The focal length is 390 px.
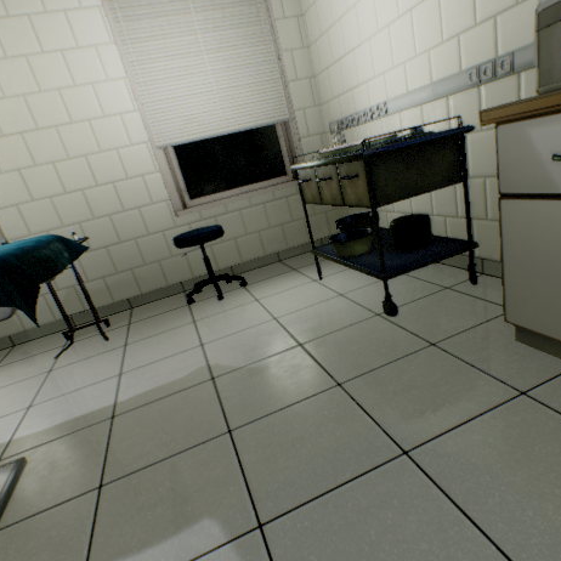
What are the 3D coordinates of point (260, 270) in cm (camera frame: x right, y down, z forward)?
(-19, -9, 396)

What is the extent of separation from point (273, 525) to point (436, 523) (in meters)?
0.45

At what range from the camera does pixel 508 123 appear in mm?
1332

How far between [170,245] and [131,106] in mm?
1191

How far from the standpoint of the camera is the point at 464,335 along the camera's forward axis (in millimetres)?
1776

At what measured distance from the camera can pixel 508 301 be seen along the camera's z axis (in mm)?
1552

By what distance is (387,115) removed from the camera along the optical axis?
2.89 metres

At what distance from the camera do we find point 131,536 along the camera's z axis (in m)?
1.18

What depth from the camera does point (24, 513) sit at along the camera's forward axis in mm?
1418

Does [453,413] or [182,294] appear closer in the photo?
[453,413]

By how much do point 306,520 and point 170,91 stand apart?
3475 millimetres

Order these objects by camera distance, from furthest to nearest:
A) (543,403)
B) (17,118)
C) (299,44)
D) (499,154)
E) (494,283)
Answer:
(299,44) → (17,118) → (494,283) → (499,154) → (543,403)

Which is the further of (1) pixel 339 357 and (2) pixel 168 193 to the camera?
(2) pixel 168 193

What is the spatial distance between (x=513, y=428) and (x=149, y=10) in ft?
12.6

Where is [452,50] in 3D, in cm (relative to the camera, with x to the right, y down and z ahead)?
(96, -127, 220)

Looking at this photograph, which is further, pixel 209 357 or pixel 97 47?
pixel 97 47

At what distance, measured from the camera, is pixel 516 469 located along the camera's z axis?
1.03m

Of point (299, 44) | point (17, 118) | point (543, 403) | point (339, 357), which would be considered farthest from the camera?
point (299, 44)

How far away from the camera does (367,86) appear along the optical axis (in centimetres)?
307

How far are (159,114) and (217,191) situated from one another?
80cm

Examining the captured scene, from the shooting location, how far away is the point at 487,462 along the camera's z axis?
1.08 metres

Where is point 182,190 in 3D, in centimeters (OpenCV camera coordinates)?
(-91, -84, 382)

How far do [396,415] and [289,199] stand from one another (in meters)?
2.97
